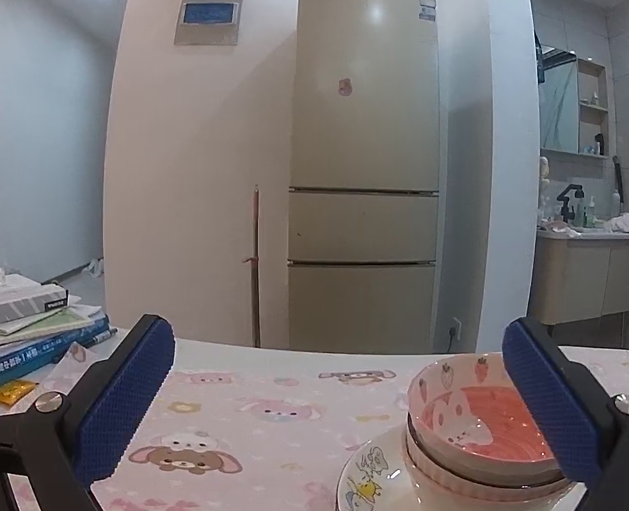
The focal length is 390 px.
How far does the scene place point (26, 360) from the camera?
0.36 metres

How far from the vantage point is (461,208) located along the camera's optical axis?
162.8 cm

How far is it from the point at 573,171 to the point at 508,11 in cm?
100.8

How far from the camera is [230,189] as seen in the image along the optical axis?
168.6 centimetres

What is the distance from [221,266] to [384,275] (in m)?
0.77

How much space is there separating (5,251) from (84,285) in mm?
985

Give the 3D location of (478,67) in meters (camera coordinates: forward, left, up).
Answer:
(1.405, -0.684, 0.769)

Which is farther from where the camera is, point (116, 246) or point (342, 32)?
point (116, 246)

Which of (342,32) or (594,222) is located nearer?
(342,32)

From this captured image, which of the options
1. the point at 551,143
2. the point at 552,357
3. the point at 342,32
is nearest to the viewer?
the point at 552,357

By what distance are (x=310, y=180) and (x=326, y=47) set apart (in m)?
0.46

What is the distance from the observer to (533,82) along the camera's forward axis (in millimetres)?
1311

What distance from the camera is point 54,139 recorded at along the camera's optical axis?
8.652ft

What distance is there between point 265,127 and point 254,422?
1.49 metres

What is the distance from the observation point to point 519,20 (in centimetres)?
126.1

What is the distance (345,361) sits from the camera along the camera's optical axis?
52.4 centimetres

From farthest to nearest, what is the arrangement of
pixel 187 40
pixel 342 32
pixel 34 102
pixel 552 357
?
pixel 34 102 → pixel 187 40 → pixel 342 32 → pixel 552 357

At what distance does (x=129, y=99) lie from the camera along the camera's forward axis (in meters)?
1.59

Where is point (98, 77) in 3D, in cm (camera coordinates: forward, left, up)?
(313.2, 213.3, 164.2)

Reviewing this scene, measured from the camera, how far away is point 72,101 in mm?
2800

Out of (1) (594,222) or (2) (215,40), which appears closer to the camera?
(2) (215,40)

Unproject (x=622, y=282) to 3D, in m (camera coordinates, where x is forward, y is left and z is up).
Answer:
(1.499, -1.493, -0.188)

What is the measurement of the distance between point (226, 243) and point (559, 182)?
1739mm
